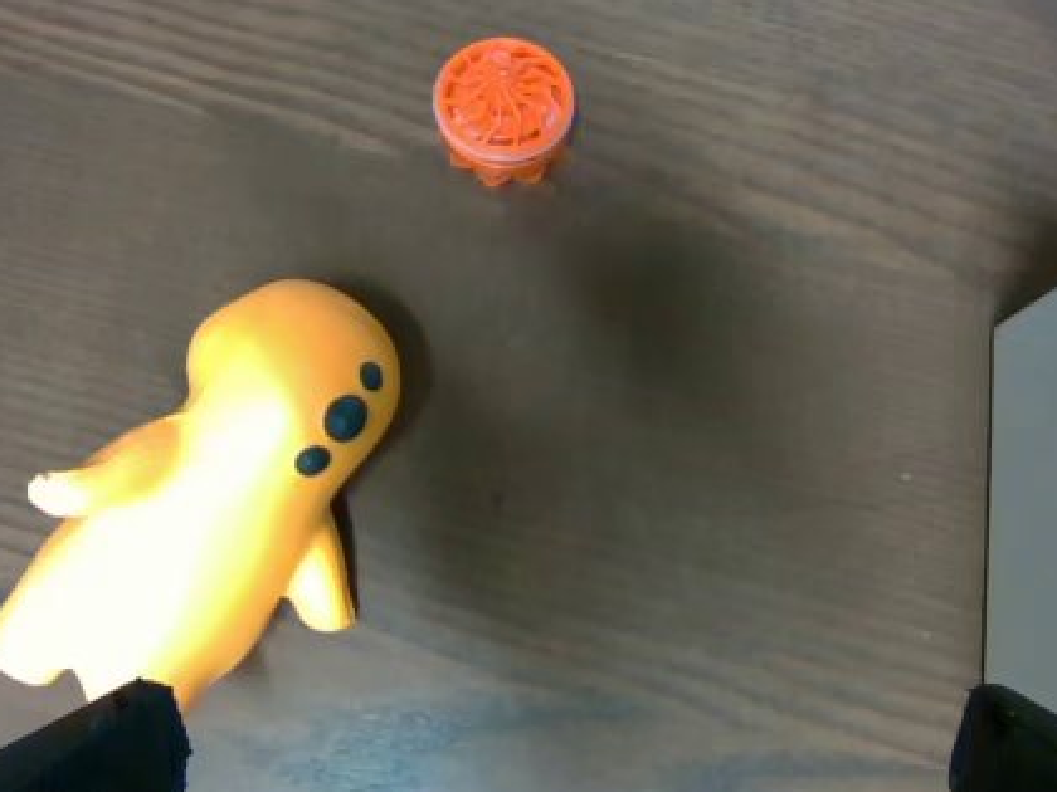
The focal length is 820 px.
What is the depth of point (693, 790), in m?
0.266
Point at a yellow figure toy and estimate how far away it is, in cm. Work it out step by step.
Position in the image: (195, 539)
Edges: (67, 667), (396, 362)
Size in pixels = √((396 - 67)² + (667 - 362)²) = 449 px
Real size ≈ 11.9 cm
Distance = focal length × real size / size in pixels = 820 × 11.9 / 449 = 21.7 cm
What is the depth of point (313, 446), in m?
0.228
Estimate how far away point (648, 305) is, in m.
0.307
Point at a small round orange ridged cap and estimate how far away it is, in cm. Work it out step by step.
Position in the image: (504, 86)
Edges: (495, 37), (513, 177)
Size in pixels = √((513 - 495)² + (177 - 37)²) = 141 px
Real size ≈ 5.3 cm
Distance = focal length × real size / size in pixels = 820 × 5.3 / 141 = 30.8 cm
